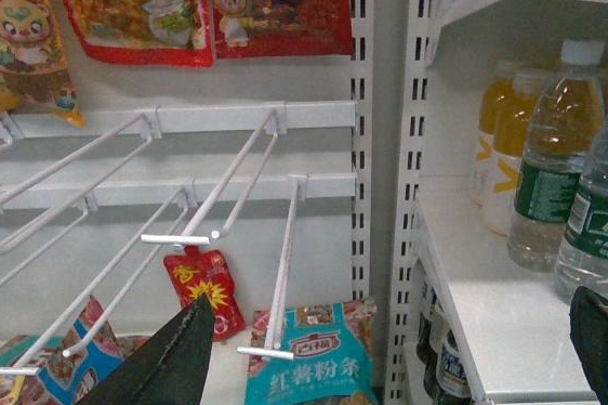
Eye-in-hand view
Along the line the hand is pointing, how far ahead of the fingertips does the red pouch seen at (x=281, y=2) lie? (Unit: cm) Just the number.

40.6

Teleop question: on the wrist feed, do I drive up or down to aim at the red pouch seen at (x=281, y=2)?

up

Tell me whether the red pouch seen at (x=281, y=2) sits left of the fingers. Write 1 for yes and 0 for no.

1

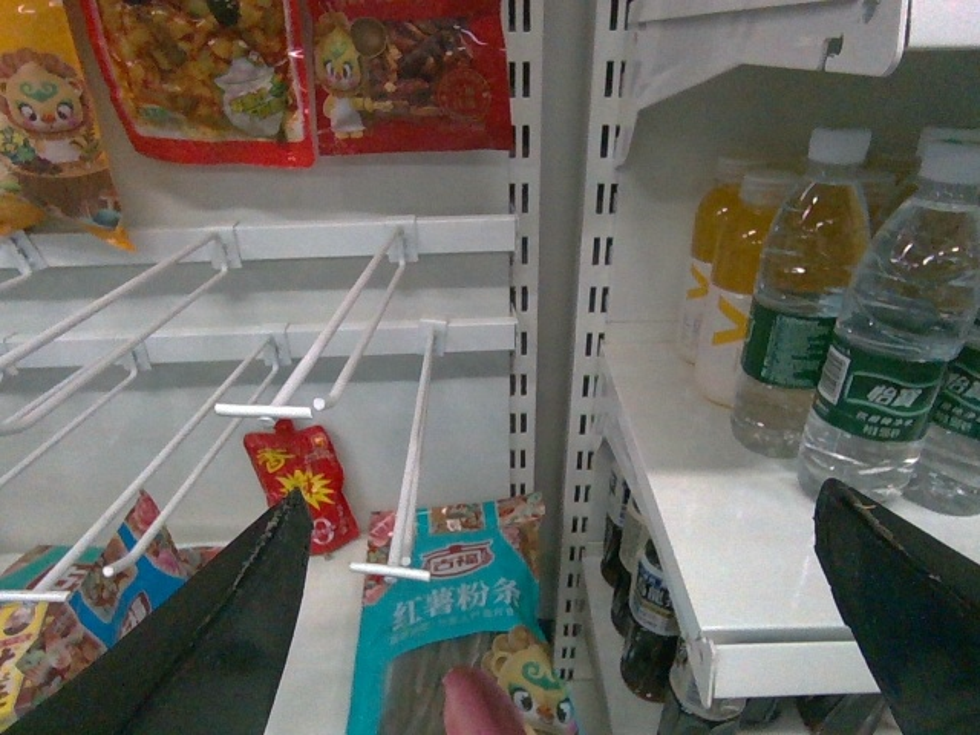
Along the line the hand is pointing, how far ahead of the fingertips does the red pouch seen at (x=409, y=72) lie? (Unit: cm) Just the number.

40.5

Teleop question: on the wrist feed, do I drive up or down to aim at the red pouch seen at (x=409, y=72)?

up

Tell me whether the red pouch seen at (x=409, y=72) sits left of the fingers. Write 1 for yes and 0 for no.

1

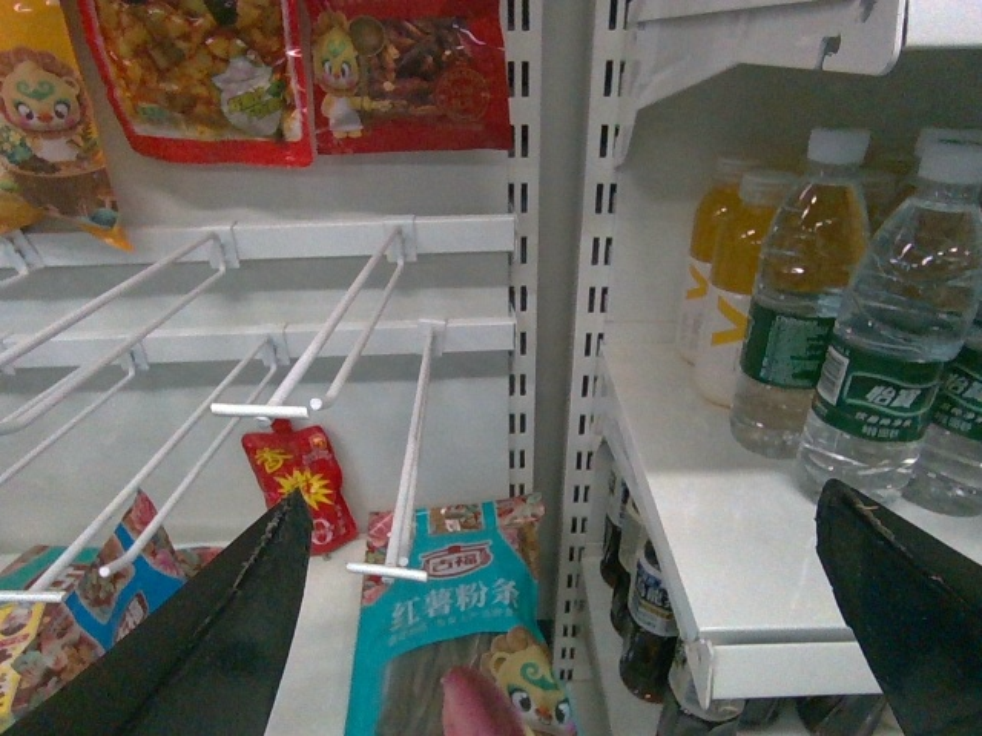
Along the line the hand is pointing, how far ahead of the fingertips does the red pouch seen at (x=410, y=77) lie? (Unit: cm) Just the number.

40.4

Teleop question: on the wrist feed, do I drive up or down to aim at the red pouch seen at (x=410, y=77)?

up

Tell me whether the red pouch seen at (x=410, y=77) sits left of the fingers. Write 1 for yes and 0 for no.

1

